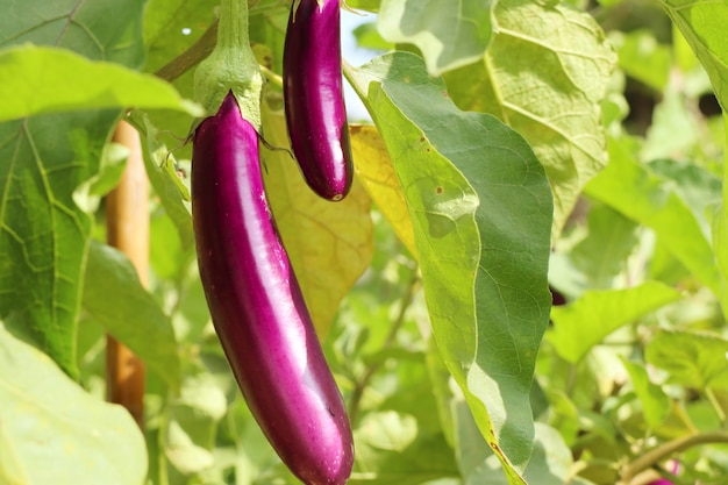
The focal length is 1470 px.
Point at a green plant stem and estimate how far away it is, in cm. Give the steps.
Position in the image: (384, 347)
Edges: (349, 419), (419, 276)
Apparent span = √((419 − 349)² + (419 − 276)²) = 159 px
Real span ≈ 11.4 cm
Depth = focal length × real span / apparent span = 1470 × 11.4 / 159 = 105.4 cm
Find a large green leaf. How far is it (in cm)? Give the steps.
Position in the image: (655, 211)
Edges: (609, 141), (719, 293)
Apparent span = √((719 − 609)² + (293 − 141)²) = 188 px
Real span ≈ 12.5 cm
Depth = focal length × real span / apparent span = 1470 × 12.5 / 188 = 97.7 cm
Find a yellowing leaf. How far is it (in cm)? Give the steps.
Position in the image: (316, 228)
Edges: (265, 105), (342, 298)
Apparent span = √((342 − 265)² + (298 − 105)²) = 208 px
Real span ≈ 12.0 cm
Depth = focal length × real span / apparent span = 1470 × 12.0 / 208 = 84.8 cm
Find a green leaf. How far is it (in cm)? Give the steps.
Position in the image: (471, 241)
Edges: (415, 56), (520, 482)
Apparent span = √((520 − 415)² + (482 − 56)²) = 439 px
Real span ≈ 20.4 cm
Depth = focal length × real span / apparent span = 1470 × 20.4 / 439 = 68.3 cm
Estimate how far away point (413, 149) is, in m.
0.669
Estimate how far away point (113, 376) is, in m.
0.879
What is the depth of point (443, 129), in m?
0.703
